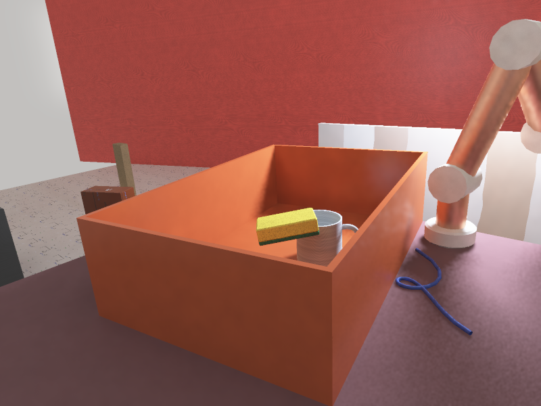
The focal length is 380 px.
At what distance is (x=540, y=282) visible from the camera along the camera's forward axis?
0.642 metres

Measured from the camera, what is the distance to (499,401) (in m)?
0.422

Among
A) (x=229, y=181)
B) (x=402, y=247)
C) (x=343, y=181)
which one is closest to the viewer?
(x=402, y=247)

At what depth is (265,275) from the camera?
1.367 feet

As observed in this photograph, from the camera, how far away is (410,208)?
0.736m

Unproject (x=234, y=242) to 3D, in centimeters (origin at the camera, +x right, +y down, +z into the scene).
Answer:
(-8.1, 8.9, 85.5)

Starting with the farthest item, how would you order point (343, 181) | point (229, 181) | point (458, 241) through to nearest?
point (343, 181), point (229, 181), point (458, 241)

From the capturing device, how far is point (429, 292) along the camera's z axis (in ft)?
2.036

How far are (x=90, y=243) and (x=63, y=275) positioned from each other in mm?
255

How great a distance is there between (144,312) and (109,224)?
136mm

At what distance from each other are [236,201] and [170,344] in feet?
1.402

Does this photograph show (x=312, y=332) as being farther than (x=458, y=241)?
No

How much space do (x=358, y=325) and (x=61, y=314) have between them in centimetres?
47.8

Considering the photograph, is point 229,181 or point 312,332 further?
point 229,181

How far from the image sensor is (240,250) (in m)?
0.430

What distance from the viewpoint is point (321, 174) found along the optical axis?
1000mm

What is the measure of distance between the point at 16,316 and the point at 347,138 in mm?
1107

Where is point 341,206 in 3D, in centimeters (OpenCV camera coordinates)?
(18.7, 1.0, 100.0)

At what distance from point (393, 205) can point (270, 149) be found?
1.622 feet

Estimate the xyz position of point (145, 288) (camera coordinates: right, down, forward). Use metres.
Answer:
(-0.176, 0.120, 0.535)

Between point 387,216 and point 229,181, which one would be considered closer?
point 387,216

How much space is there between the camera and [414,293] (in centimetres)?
63.2

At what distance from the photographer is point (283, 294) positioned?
41.3cm
